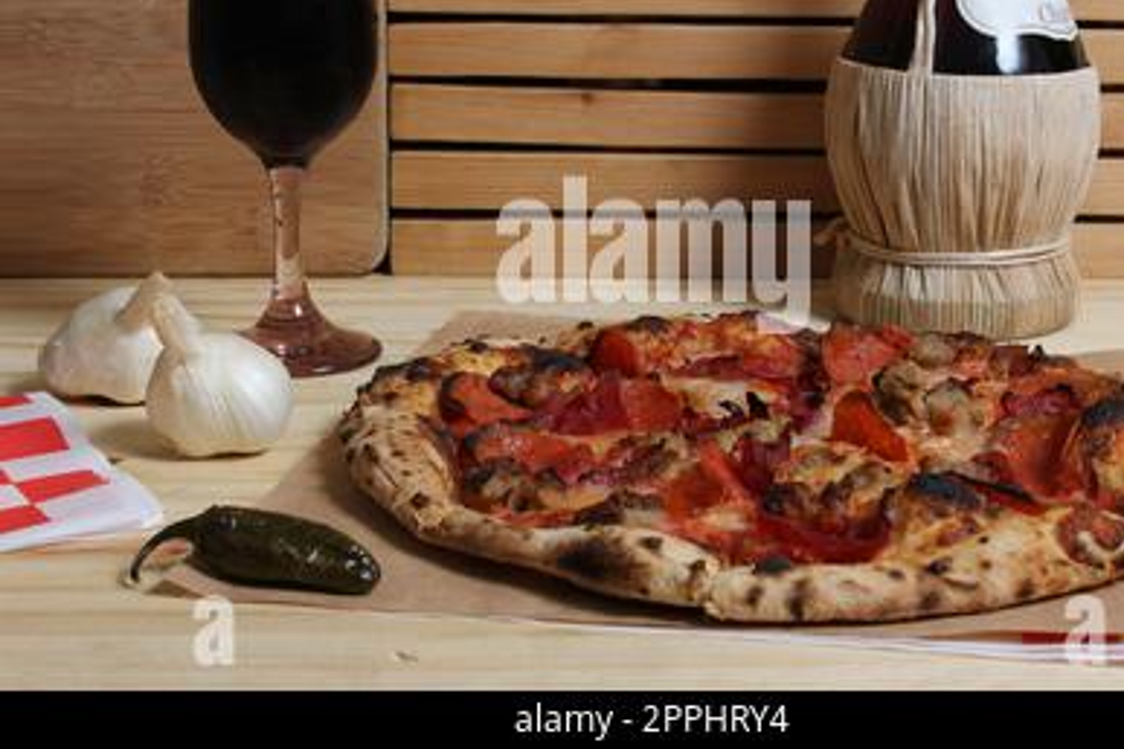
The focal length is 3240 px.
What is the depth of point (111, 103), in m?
1.358
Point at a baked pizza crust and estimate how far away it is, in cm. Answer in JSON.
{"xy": [794, 587], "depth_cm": 99.0}
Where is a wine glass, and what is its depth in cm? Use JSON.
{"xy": [288, 65], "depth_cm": 119.6}
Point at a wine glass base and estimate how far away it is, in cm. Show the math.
Position in the image: (315, 344)
Edge pixels: (245, 332), (379, 355)
Size in pixels = sqrt((379 - 245)^2 + (355 - 332)^2) = 136 px
True size ≈ 5.2 cm
Depth = focal length * true size / size in pixels = 3240 * 5.2 / 136 = 123.9 cm
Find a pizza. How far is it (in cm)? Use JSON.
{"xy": [785, 463], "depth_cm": 108.3}
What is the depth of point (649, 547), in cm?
100.2
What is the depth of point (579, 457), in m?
1.102
